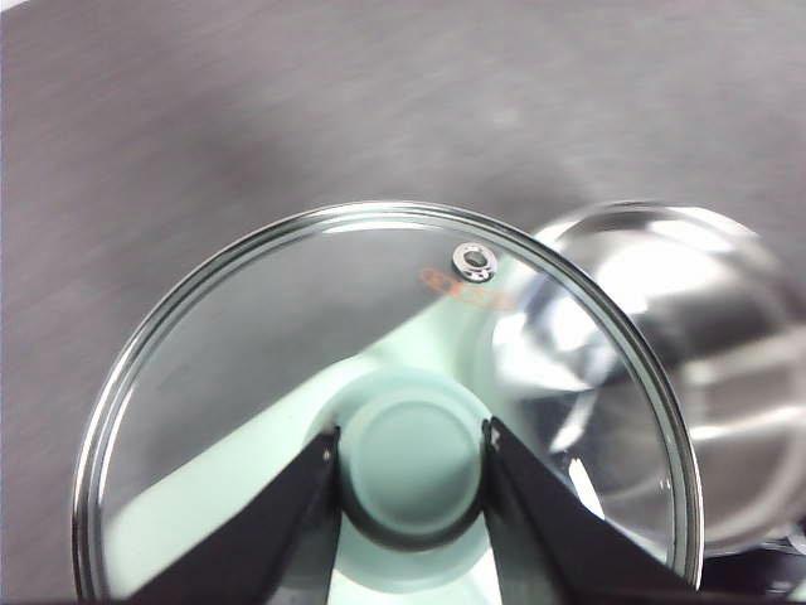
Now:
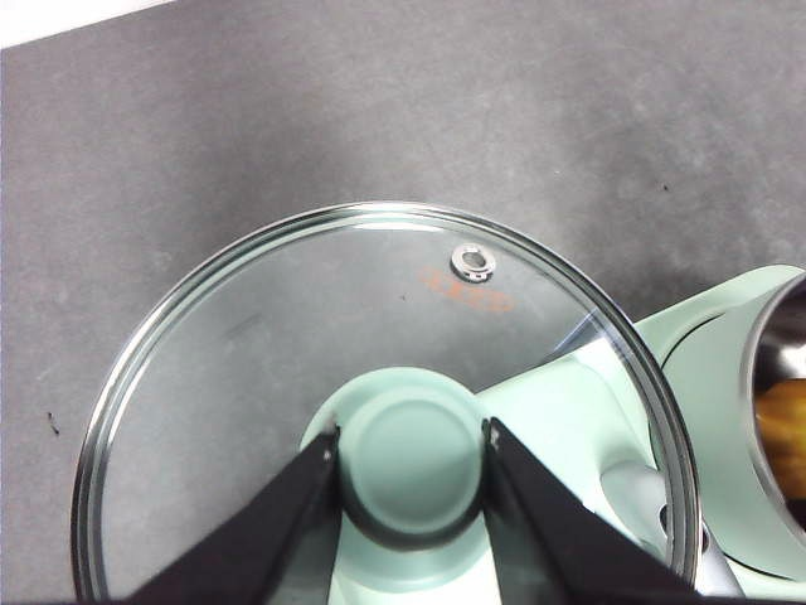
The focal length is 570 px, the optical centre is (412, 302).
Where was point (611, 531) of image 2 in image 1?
on the gripper
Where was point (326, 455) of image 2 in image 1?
on the gripper
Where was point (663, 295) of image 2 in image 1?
hidden
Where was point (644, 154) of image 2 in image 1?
[451, 122]
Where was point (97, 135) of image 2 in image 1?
out of view
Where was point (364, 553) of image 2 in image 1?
moved
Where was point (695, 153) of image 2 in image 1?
[503, 111]
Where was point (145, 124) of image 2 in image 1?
out of view
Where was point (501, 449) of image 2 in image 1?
on the gripper
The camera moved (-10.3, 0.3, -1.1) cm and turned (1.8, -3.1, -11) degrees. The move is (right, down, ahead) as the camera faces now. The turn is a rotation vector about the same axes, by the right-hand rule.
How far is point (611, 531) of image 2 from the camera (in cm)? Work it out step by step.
Same point in image 1: it moves with the camera, so can't triangulate
Depth by eye: about 7.9 cm
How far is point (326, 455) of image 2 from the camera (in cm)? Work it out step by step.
Same point in image 1: it moves with the camera, so can't triangulate
Depth by eye: about 10.3 cm
